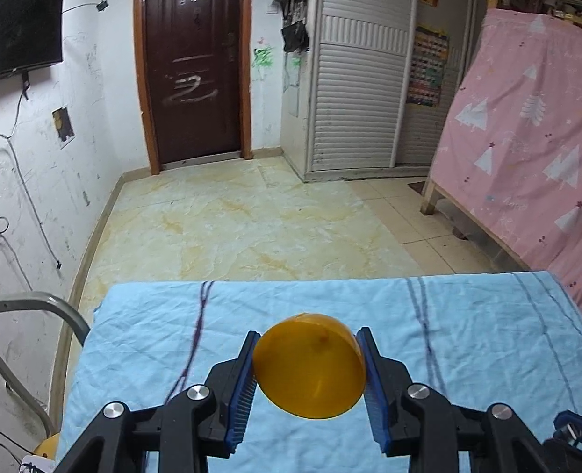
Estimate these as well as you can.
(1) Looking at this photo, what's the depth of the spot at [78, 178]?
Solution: About 135 cm
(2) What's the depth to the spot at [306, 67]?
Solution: About 164 cm
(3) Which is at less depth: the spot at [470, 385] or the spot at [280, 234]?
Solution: The spot at [470, 385]
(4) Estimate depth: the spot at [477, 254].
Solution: About 150 cm
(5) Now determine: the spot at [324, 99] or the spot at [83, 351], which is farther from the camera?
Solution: The spot at [324, 99]
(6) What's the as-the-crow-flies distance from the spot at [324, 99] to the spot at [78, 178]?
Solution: About 163 cm
